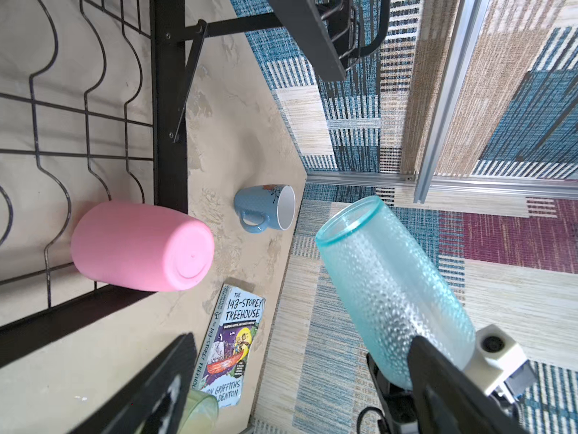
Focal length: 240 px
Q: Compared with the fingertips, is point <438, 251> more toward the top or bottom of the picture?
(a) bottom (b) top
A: (b) top
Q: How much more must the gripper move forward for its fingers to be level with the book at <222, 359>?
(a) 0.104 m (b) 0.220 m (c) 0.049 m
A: (b) 0.220 m
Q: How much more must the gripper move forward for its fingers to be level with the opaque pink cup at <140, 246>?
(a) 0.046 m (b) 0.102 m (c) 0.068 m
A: (b) 0.102 m
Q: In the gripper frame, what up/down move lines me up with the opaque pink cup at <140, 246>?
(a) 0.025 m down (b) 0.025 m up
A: (a) 0.025 m down
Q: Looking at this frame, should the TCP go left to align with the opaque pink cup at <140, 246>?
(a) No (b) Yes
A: (b) Yes
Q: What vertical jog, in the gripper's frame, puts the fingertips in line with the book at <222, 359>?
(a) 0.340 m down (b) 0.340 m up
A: (a) 0.340 m down
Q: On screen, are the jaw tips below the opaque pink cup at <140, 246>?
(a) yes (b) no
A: (a) yes
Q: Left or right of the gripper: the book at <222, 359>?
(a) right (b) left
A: (b) left
